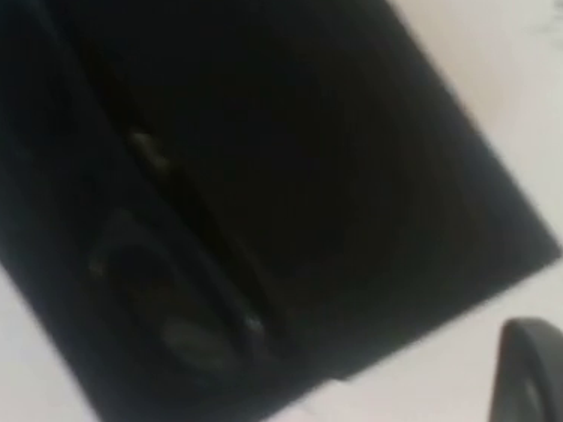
Operator: How far does pixel <385, 316> lie from the point of view of this shot?
Robot: 24.0 cm
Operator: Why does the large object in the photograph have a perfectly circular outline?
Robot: The large object does not have a circular outline; it has straight edges and a distinct corner.
Operator: What's the as-the-crow-flies distance from the case at pixel <376, 144> to pixel <215, 217>?
Robot: 4.7 cm
Operator: I'm wondering how far pixel <252, 90> is from pixel <270, 340>.
Robot: 6.8 cm
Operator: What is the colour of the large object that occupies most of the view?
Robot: Black
Operator: I want to know how far pixel <149, 102> is from the camera.
Robot: 25.1 cm
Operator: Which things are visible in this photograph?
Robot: A large dark object, a pale surface, part of a dark gripper finger
